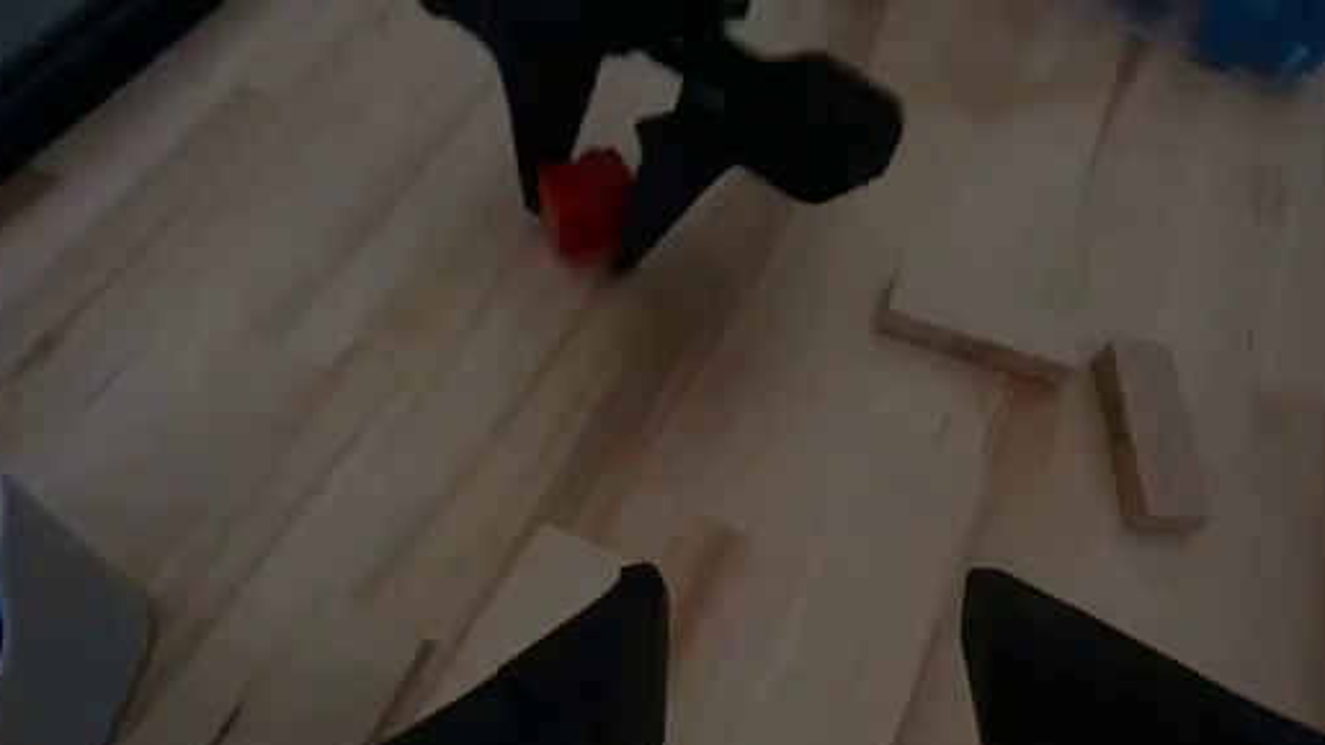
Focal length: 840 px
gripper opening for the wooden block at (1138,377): 2.9 cm
